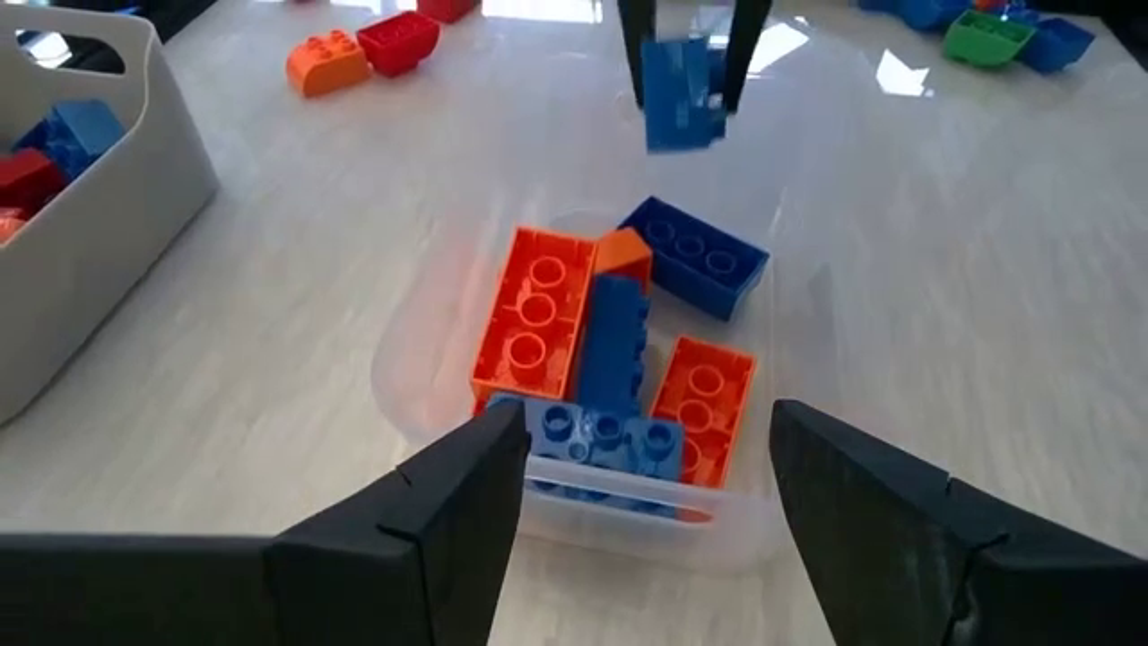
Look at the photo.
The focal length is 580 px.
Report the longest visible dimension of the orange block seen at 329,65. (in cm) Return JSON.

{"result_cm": 5.1}

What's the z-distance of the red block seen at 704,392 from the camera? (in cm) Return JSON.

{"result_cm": 22.4}

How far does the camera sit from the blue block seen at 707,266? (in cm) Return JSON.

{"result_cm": 25.2}

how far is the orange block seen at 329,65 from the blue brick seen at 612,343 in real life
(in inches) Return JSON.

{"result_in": 11.7}

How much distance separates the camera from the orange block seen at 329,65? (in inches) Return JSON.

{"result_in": 14.8}

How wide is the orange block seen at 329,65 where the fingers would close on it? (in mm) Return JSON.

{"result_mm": 36}

